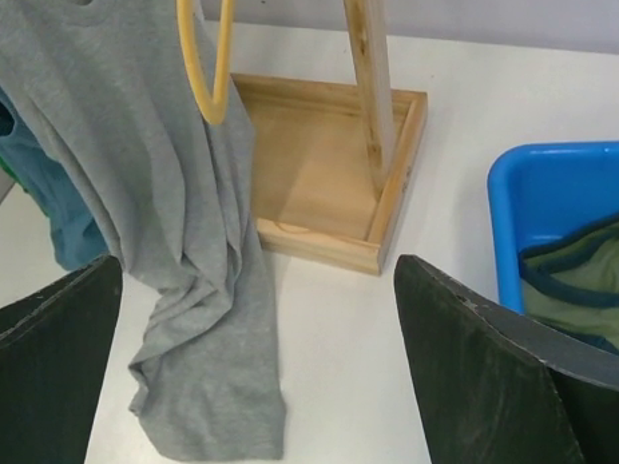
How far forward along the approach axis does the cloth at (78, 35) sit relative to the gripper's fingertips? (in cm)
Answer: 28.1 cm
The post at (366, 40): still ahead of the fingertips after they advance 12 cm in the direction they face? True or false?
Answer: True
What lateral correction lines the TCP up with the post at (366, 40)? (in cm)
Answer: 8.5 cm to the right
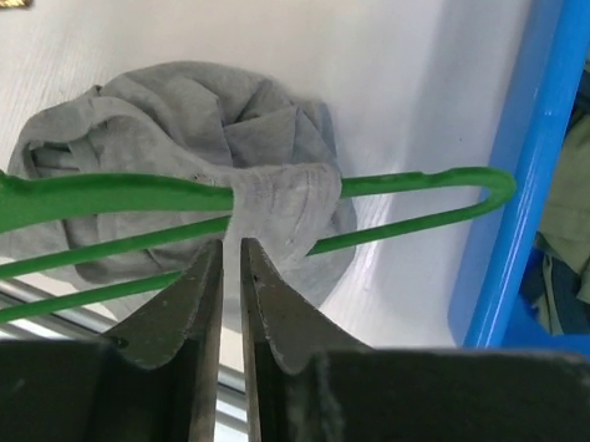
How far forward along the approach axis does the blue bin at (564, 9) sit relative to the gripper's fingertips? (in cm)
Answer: 14.2 cm
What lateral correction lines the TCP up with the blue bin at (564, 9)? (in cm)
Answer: 16.8 cm to the right
